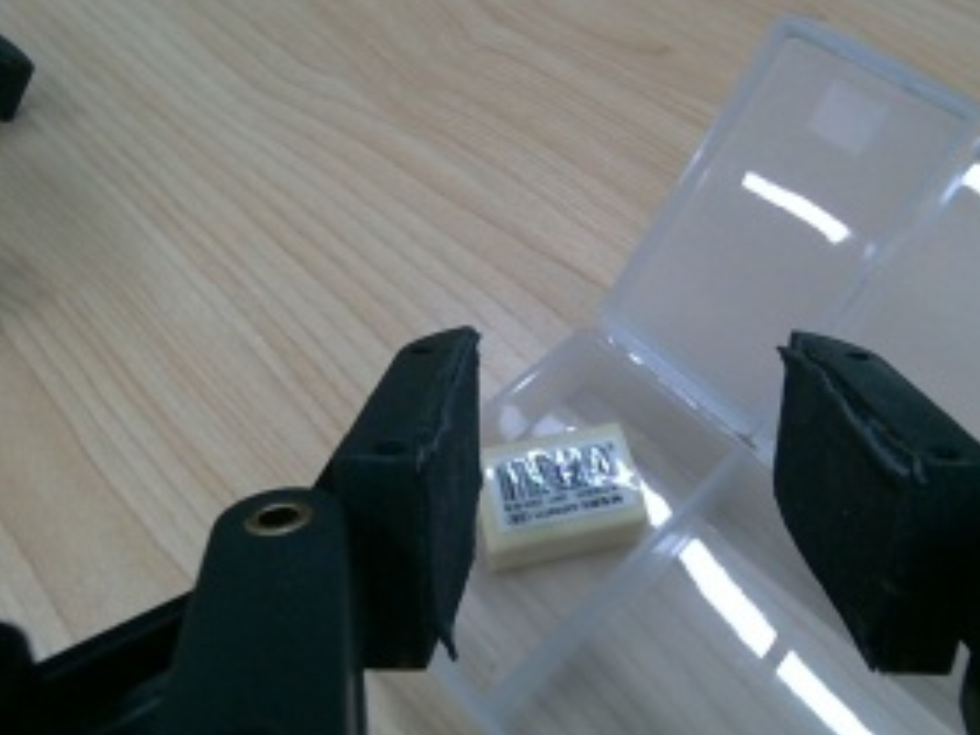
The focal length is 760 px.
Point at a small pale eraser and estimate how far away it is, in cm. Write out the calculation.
Position in the image: (561, 509)
Edges: (546, 439), (570, 555)
Size in pixels = sqrt((570 - 546)^2 + (555 - 439)^2) = 118 px
Real size: about 2.5 cm
Depth = focal length * real size / size in pixels = 760 * 2.5 / 118 = 16.1 cm
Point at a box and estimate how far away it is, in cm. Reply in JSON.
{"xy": [659, 670], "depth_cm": 14.2}
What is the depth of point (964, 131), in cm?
13.1
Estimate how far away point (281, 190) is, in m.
0.216
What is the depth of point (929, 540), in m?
0.072
